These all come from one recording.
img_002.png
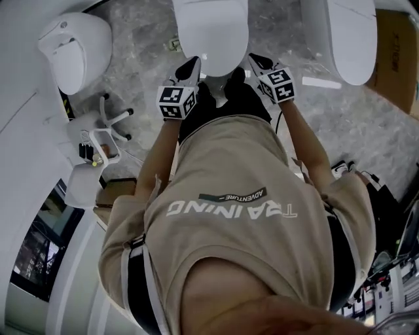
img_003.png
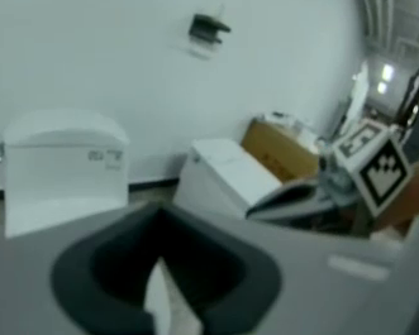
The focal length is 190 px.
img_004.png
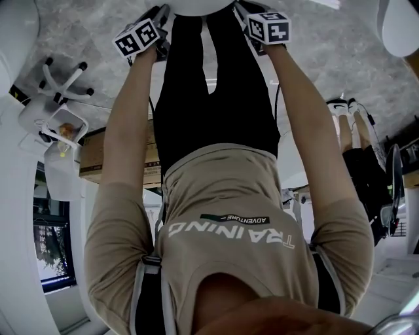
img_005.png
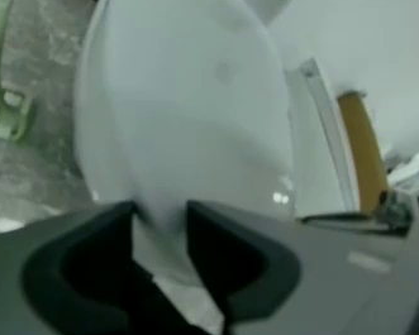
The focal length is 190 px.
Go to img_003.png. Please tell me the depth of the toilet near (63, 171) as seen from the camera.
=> 448 millimeters
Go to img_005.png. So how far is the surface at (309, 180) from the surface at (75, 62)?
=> 942 millimeters
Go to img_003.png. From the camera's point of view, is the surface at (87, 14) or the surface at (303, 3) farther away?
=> the surface at (303, 3)
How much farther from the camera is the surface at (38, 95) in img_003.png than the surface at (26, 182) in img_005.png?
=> 139 millimeters
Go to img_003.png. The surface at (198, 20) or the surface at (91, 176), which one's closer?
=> the surface at (91, 176)
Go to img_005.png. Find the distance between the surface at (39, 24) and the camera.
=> 338 millimeters
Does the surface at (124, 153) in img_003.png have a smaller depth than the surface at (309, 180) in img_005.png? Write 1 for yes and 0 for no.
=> 1
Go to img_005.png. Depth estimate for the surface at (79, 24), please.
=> 445 millimeters
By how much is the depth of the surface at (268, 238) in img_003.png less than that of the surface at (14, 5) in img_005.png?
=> 178 millimeters
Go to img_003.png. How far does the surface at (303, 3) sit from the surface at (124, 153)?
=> 1566 millimeters
